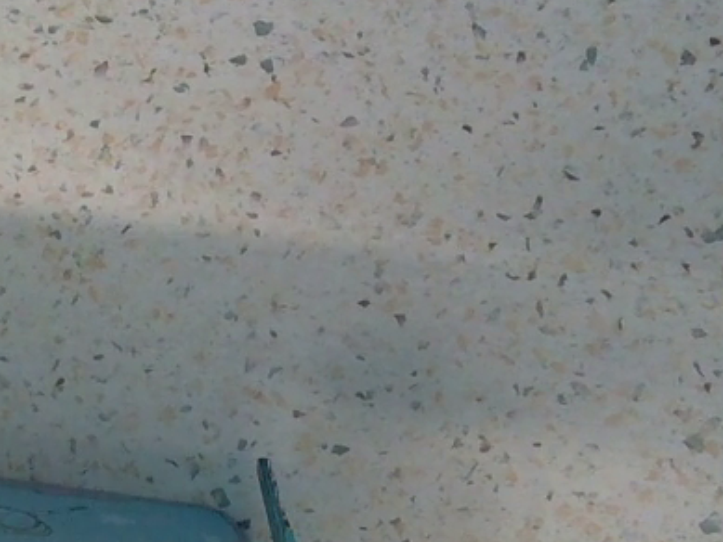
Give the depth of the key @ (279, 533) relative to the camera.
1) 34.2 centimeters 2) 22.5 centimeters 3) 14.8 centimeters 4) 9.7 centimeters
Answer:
3
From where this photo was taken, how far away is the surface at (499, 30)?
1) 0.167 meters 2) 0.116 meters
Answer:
1
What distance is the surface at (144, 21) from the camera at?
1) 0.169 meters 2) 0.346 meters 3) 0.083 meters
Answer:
1
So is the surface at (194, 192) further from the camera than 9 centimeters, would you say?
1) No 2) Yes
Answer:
2
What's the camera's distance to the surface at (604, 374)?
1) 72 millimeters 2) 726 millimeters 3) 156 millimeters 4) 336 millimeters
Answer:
3
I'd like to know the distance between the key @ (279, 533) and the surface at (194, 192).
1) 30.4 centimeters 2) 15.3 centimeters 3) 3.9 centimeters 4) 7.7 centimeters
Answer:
4
